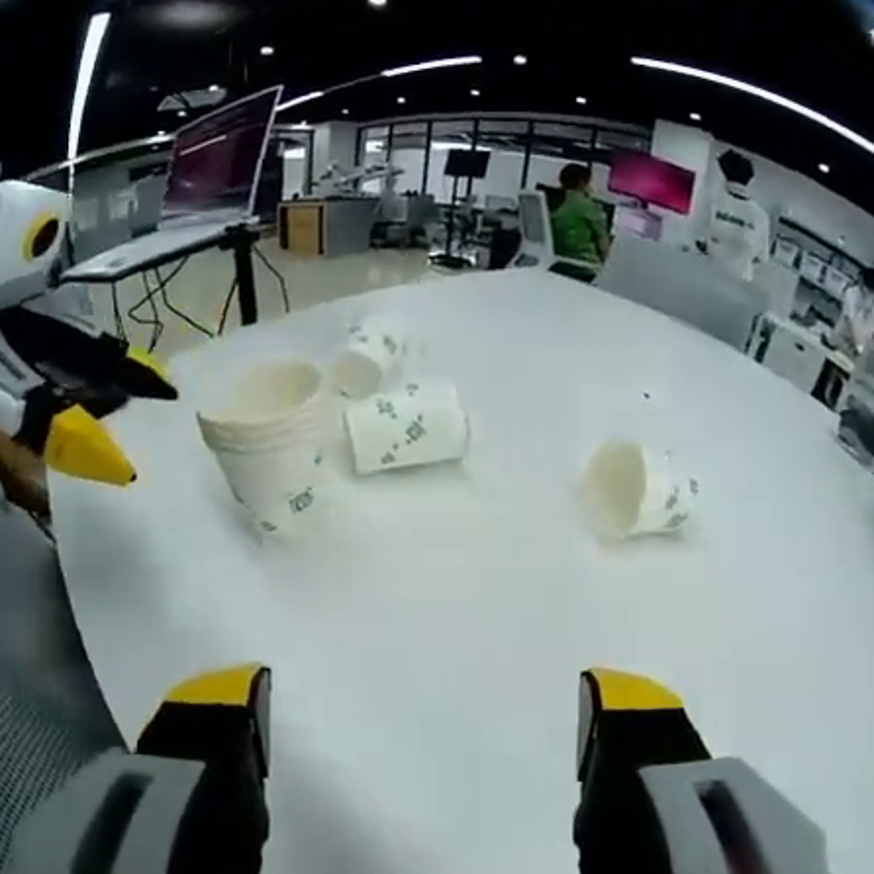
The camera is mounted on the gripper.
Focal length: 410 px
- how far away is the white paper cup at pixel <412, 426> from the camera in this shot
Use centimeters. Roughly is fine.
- roughly 28cm
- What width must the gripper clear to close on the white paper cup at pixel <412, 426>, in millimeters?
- roughly 56mm
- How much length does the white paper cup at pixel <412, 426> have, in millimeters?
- roughly 85mm
